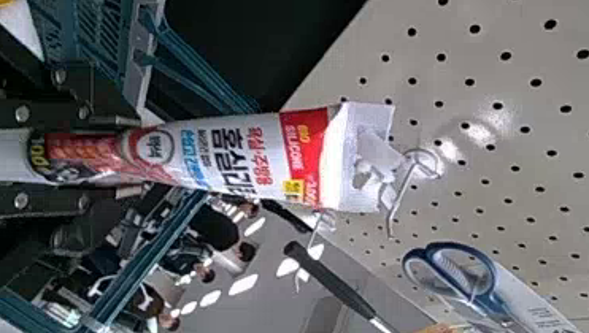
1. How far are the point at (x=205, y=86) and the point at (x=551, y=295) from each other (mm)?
I'd say 419 mm.
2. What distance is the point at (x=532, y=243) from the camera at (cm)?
I'd say 34.4 cm.
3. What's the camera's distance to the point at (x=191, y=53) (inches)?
10.3 in from the camera.
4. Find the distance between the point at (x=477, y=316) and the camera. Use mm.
313 mm from the camera.
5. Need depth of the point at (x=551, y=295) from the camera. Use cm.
About 38.3 cm from the camera.
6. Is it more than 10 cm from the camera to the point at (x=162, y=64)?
yes
